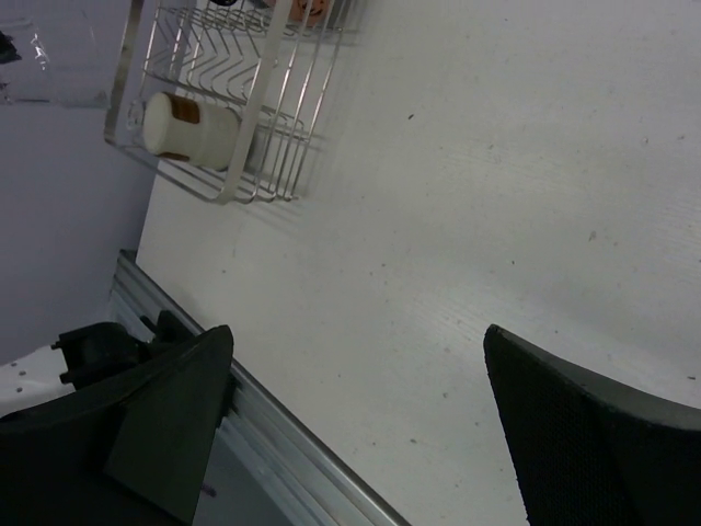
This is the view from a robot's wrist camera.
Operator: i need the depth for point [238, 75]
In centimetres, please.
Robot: The depth is 55.2 centimetres.
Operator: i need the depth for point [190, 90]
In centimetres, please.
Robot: The depth is 59.1 centimetres.
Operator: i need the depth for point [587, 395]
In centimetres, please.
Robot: The depth is 8.7 centimetres.
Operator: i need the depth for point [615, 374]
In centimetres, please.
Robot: The depth is 26.8 centimetres.
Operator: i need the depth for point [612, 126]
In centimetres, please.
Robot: The depth is 27.7 centimetres.
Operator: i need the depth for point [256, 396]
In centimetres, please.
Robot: The depth is 49.3 centimetres.
